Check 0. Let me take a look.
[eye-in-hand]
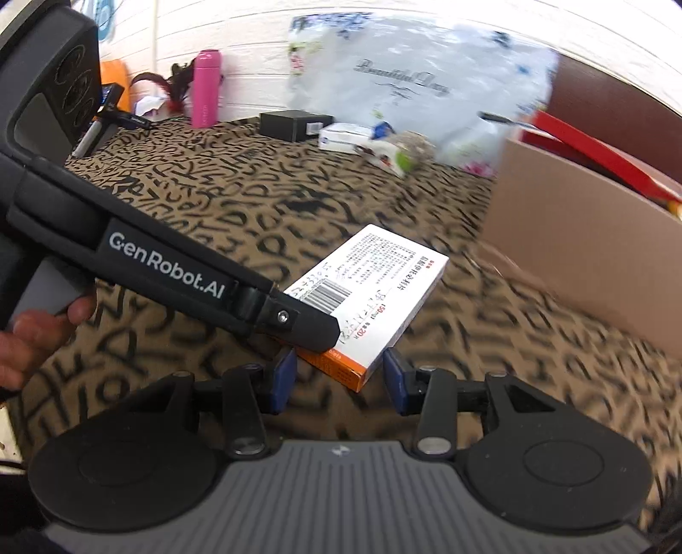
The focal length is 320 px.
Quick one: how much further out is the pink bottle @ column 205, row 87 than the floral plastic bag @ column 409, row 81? Roughly 130 millimeters.
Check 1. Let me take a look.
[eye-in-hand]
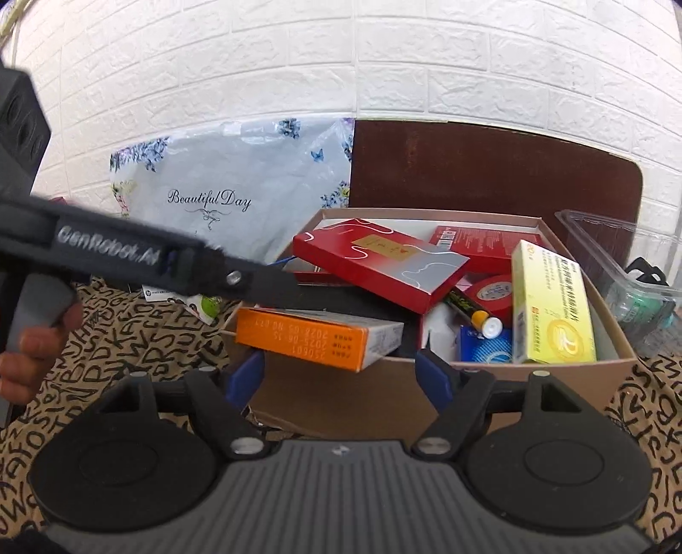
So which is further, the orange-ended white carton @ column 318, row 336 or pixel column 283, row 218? Pixel column 283, row 218.
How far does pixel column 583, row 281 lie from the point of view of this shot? Roughly 235 millimeters.
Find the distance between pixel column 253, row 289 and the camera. Roughly 126 millimeters.
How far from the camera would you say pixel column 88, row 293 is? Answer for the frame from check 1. Roughly 472 millimeters.
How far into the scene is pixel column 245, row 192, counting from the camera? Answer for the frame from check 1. Roughly 465 millimeters.
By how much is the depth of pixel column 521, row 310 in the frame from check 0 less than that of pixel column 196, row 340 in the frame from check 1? 147 millimeters.
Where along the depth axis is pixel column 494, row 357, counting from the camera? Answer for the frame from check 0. Roughly 184 millimeters.
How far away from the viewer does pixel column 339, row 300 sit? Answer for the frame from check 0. Roughly 151 millimeters.
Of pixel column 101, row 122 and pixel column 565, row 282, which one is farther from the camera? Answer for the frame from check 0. Pixel column 101, row 122.
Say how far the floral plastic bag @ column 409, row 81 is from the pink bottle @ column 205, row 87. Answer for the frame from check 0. Roughly 456 millimeters.
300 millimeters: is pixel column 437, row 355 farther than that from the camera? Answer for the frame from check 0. No.
